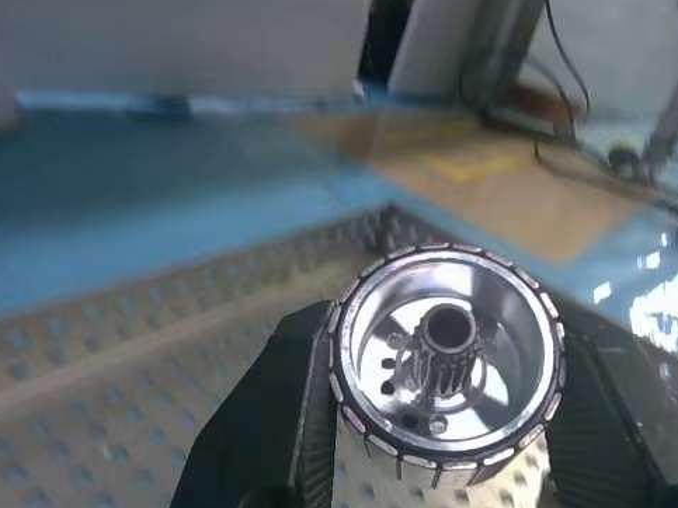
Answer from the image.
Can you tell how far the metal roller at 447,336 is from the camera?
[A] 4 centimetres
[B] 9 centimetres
B
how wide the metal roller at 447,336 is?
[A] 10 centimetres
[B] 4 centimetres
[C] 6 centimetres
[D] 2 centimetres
B
